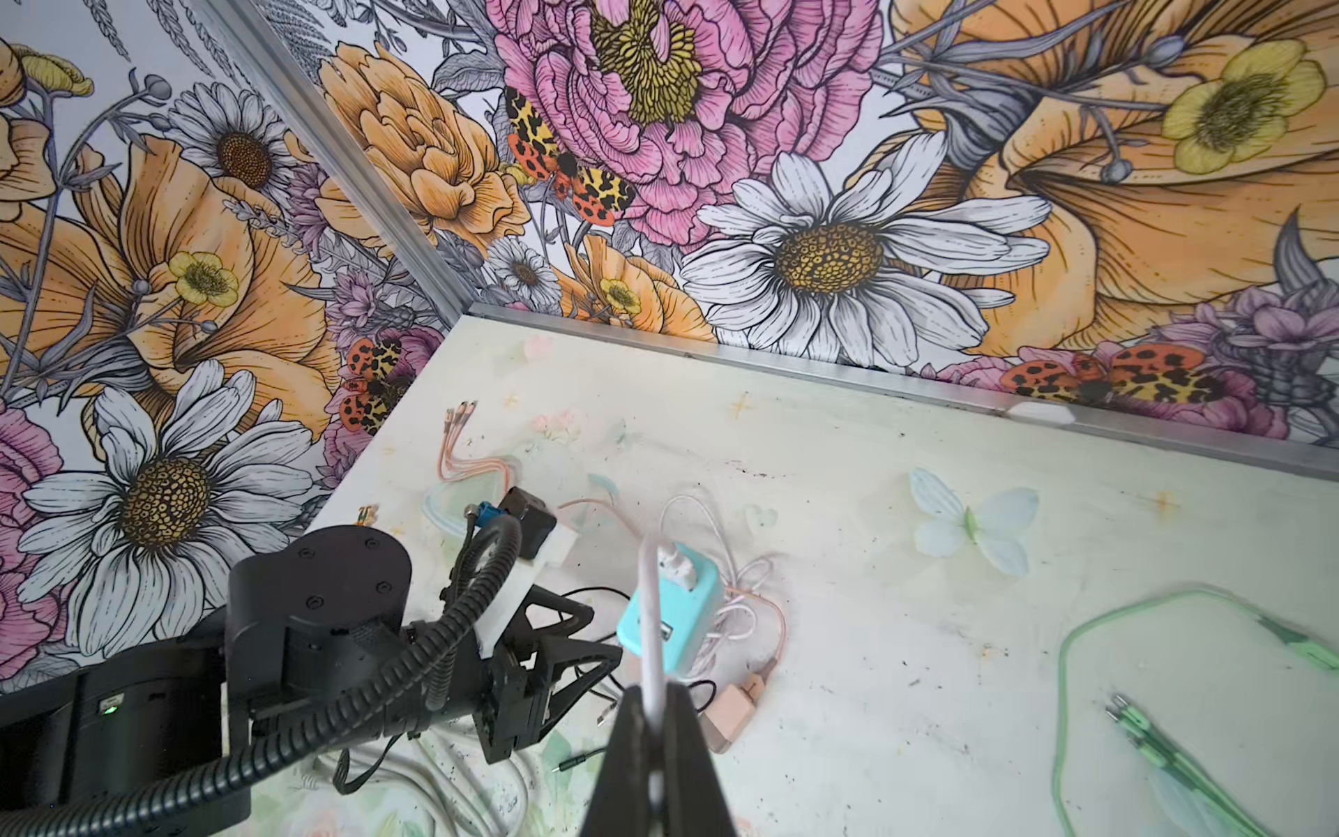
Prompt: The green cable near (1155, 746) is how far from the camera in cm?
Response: About 32.1 cm

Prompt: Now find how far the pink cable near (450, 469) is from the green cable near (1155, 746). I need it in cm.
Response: About 71.8 cm

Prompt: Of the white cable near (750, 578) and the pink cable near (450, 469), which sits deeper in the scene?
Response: The pink cable

